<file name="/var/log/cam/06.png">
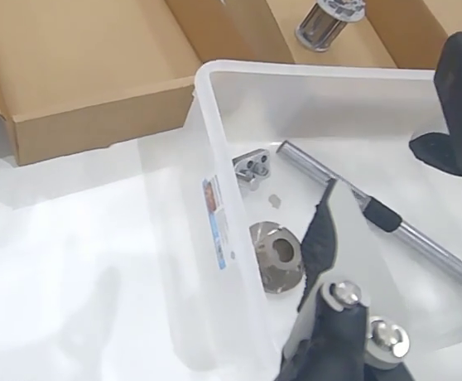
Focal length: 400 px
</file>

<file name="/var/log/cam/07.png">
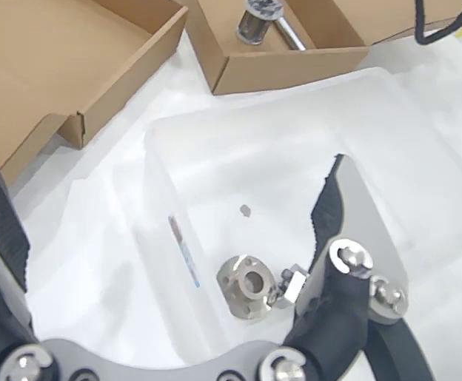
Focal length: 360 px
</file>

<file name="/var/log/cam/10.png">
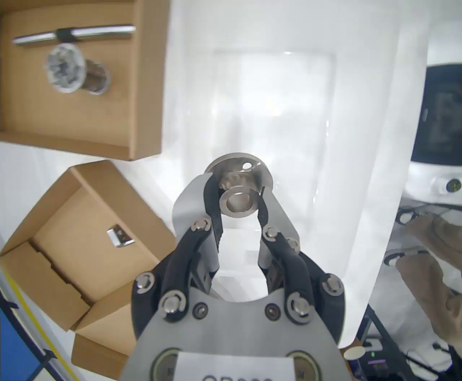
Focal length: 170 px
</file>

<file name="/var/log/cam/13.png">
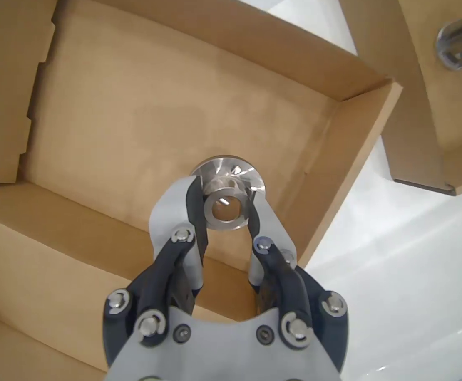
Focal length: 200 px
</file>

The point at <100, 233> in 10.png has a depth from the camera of 0.314m.
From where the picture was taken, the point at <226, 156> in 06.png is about 0.258m away.
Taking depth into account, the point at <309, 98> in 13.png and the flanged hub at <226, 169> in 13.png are 0.124m apart.
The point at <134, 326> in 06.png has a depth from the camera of 0.274m.
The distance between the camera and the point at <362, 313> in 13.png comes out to 0.245m.
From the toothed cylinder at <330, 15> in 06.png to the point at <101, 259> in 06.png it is 0.336m.
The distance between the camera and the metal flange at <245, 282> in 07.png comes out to 0.360m.
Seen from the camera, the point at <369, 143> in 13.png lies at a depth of 0.150m.
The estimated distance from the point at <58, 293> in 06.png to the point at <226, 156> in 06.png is 0.148m.
